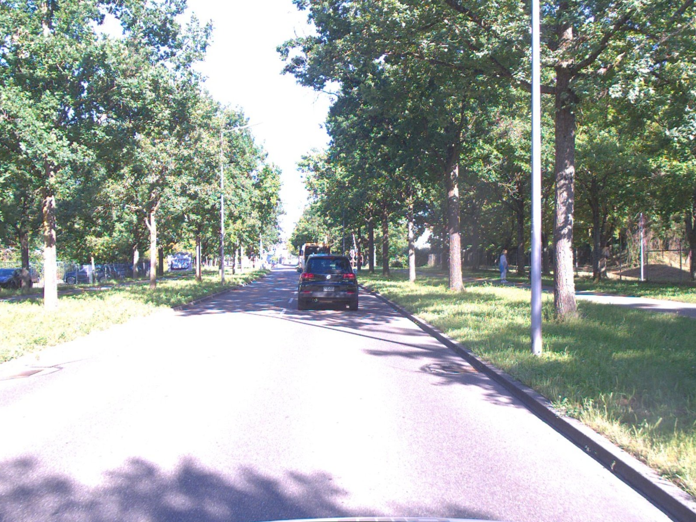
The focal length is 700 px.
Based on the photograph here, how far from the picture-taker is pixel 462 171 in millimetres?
27109

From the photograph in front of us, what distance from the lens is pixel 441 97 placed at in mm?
17665

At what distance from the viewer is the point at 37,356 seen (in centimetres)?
1162

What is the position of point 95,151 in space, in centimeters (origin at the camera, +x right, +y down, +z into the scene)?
(-746, -310, 2083)

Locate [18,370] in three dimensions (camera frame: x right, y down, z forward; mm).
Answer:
(-5034, 1598, 10800)

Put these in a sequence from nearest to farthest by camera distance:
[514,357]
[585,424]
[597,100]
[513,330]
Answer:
[585,424] < [514,357] < [513,330] < [597,100]

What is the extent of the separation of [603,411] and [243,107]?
39.7 meters

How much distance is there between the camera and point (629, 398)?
286 inches

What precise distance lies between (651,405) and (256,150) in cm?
4855

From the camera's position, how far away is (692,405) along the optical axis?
682 centimetres

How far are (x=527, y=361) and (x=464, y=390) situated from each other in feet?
4.59

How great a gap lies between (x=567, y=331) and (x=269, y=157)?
43990 millimetres

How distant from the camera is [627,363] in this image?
29.2ft

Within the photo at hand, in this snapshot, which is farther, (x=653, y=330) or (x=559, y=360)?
(x=653, y=330)

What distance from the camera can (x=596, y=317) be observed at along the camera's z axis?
46.8ft

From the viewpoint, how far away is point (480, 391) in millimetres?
8342

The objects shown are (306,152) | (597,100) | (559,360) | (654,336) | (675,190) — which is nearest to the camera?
(559,360)

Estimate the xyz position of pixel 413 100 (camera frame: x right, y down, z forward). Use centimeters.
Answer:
(168, -397, 1814)

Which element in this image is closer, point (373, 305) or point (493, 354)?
point (493, 354)

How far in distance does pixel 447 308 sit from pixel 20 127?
11504 mm

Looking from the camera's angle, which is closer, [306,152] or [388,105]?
[388,105]

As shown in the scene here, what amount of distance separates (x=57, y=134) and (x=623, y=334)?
15052mm

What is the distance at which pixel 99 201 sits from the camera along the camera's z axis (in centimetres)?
3341
